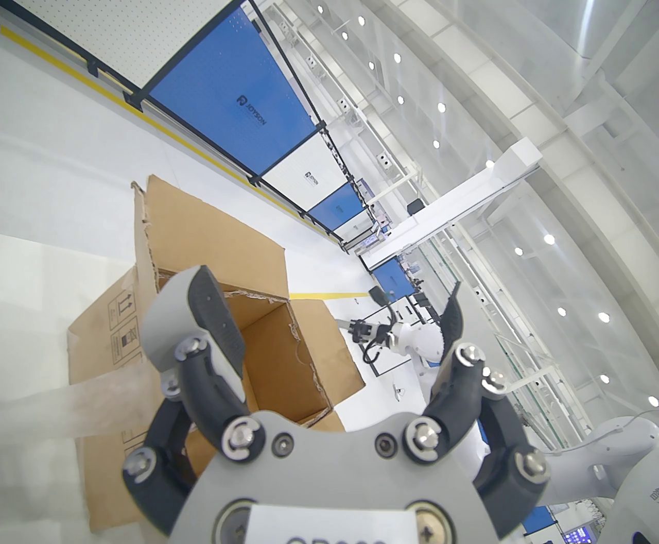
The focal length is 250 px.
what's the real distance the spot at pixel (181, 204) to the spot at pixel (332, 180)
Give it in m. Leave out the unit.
3.62
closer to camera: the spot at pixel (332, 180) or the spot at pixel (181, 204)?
spot at pixel (181, 204)
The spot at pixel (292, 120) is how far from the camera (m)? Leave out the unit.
2.52
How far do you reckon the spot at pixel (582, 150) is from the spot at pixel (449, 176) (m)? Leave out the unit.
2.80
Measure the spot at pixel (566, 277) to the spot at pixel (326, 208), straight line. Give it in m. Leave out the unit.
5.53
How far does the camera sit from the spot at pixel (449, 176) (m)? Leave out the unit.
6.50
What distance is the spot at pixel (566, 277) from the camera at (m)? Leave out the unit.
5.23
